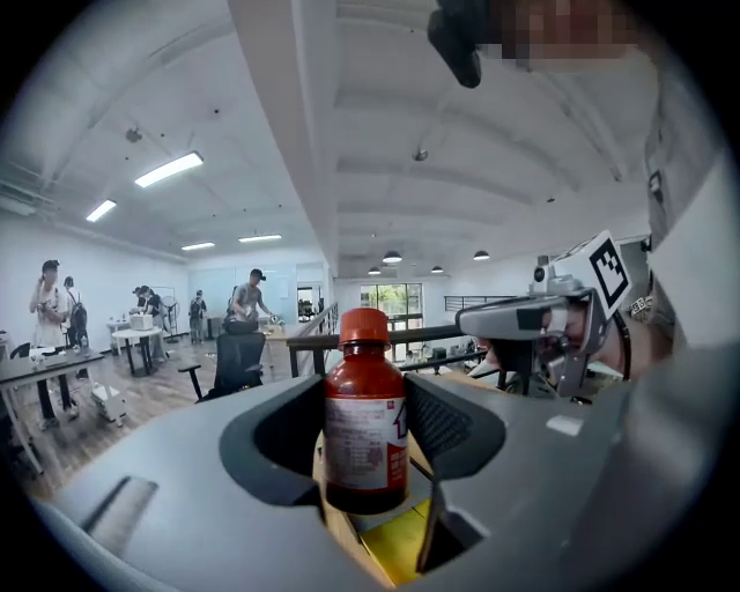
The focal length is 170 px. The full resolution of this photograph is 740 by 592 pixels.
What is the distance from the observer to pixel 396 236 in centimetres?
658.1

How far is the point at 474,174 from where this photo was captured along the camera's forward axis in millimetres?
3097

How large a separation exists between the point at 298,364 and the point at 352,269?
6.140m

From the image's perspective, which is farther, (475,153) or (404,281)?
(404,281)

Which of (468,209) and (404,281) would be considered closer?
(468,209)

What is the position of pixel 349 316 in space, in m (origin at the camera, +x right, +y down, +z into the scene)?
(-0.010, 0.014, 0.105)

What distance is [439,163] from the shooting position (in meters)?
2.924

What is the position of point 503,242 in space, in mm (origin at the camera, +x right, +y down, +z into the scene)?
(5512, -2074, 5799)

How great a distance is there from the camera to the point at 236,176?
8.760 feet

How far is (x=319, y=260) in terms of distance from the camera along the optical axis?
5.472 m

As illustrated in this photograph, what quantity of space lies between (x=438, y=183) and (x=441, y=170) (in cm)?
44.7

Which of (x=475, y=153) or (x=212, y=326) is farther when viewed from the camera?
(x=212, y=326)

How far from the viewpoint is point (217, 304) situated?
15.720ft

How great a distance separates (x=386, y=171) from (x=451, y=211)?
8.797 feet

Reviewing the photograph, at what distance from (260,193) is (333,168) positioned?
1.922 m

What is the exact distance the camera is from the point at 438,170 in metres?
3.135

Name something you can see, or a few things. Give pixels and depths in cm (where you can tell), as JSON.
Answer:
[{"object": "black chair", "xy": [237, 361], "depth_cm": 141.0}, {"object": "small bottle", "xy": [365, 435], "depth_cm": 7.9}, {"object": "railing", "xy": [434, 335], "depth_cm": 107.5}, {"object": "yellow box", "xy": [399, 541]}]

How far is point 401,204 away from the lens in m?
4.475
